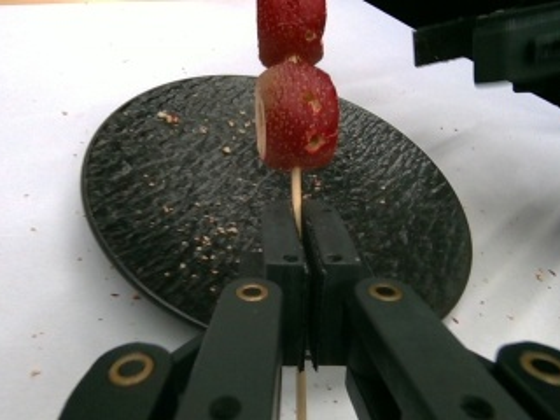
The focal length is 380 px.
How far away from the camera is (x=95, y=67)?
0.279 meters

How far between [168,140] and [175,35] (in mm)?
180

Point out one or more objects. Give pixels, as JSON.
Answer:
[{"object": "wooden skewer", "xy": [294, 193]}]

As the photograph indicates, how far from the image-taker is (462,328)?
194 millimetres

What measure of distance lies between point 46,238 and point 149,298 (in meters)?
0.071

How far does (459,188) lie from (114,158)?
0.234 meters

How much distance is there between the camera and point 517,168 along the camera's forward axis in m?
0.322

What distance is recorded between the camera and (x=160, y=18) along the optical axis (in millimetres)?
367

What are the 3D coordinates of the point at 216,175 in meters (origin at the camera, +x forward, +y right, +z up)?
(0.214, -0.037, 0.019)

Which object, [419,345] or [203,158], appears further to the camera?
[203,158]

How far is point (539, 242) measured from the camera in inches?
10.20

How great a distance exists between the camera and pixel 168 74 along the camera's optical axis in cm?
29.8

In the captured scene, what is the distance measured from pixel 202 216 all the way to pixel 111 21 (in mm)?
259

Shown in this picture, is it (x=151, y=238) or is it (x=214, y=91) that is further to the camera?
(x=214, y=91)

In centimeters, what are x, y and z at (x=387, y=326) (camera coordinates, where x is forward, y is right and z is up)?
(6.2, 1.7, -1.9)

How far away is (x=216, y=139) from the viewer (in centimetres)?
23.5

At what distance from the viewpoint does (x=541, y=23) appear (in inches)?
7.44

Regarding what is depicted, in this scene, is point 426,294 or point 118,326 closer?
point 118,326
